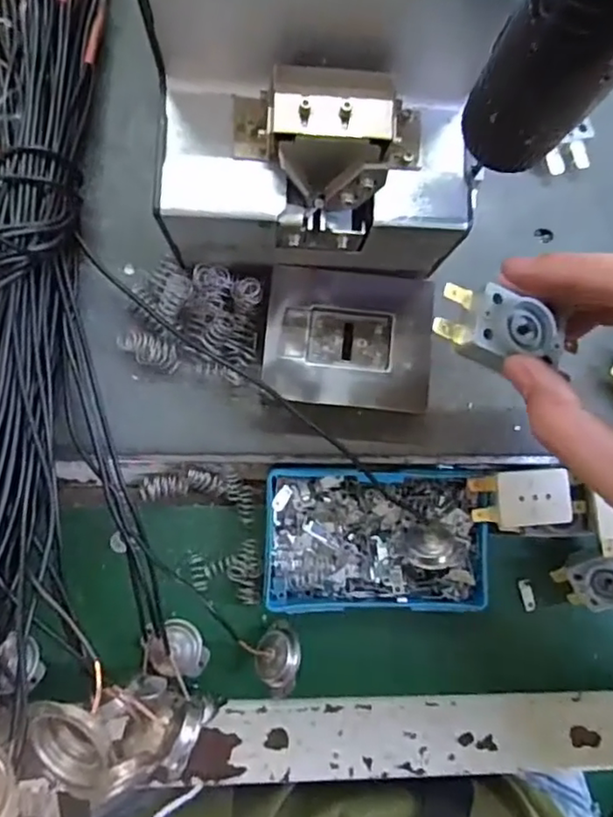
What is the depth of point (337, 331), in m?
0.288
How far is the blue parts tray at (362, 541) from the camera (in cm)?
31.8
